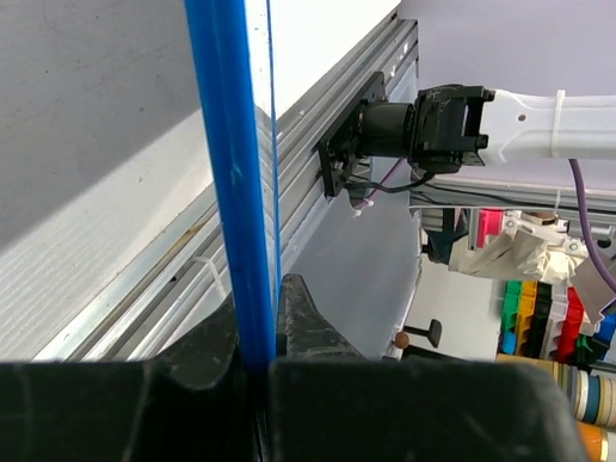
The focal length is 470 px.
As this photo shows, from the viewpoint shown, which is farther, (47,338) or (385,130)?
(385,130)

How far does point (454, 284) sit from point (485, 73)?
2312 millimetres

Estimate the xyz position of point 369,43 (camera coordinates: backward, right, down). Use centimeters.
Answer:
(-56.8, 7.4, -22.7)

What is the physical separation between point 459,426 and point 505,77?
0.802 meters

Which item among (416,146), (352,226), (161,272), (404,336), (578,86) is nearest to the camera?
(161,272)

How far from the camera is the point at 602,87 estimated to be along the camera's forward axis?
688 mm

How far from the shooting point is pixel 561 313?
2.654 m

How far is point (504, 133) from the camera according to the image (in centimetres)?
44.6

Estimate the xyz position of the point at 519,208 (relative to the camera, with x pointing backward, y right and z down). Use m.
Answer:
(-0.817, 0.365, -0.039)

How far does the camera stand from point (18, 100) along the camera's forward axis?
18.6 cm

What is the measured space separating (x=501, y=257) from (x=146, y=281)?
5.289 feet

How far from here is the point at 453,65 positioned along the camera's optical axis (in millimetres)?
754

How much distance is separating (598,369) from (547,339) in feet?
0.959

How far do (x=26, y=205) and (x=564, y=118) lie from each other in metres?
0.424

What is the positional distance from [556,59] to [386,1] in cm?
28.0

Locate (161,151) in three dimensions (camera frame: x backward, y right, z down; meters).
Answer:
(-0.267, -0.084, -0.046)

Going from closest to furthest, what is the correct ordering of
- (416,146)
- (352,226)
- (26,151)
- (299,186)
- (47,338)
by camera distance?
(26,151) → (47,338) → (299,186) → (416,146) → (352,226)

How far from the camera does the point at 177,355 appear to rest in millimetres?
82

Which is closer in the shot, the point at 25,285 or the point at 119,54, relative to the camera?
the point at 25,285

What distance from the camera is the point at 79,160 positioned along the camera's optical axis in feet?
0.711

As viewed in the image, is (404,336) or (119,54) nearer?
(119,54)

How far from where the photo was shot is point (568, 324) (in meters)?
2.669

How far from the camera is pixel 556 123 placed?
0.423 meters
